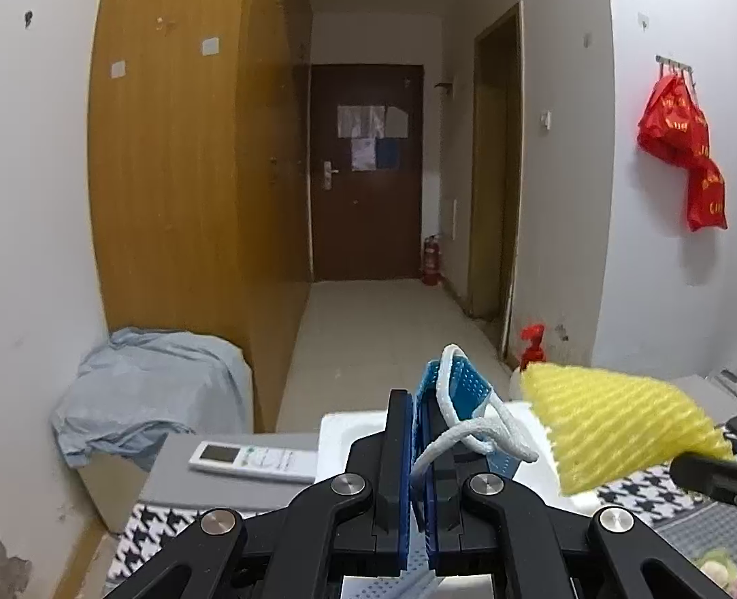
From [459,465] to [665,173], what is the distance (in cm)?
161.7

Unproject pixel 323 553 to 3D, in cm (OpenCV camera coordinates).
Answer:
(-0.9, 4.3, 6.2)

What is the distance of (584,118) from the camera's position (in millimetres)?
1343

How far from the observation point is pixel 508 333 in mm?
2265

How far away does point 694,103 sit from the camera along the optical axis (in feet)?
3.657

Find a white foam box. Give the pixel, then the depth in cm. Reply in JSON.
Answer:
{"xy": [337, 435], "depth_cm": 30.7}

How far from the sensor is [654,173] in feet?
3.949

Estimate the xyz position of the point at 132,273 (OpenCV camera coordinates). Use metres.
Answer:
(-0.849, -0.089, 1.329)

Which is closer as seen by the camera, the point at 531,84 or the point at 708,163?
the point at 708,163

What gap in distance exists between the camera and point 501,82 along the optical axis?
2400mm

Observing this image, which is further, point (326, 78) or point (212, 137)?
point (326, 78)

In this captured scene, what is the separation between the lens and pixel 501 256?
2.831 meters

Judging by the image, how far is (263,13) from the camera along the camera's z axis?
1.381 m

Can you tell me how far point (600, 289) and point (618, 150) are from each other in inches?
20.09

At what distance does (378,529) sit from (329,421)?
0.858ft

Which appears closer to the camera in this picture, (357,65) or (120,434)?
(120,434)

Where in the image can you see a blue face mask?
[456,395]

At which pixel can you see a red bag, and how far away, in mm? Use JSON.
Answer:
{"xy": [687, 163], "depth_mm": 1120}

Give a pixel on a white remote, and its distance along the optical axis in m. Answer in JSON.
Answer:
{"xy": [255, 459], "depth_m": 0.484}

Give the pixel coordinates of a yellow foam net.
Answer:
(609, 432)

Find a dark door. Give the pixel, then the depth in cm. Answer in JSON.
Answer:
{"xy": [367, 173], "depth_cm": 370.3}

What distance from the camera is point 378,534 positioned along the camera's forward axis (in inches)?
2.77

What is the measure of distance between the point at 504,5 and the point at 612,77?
122.7 centimetres
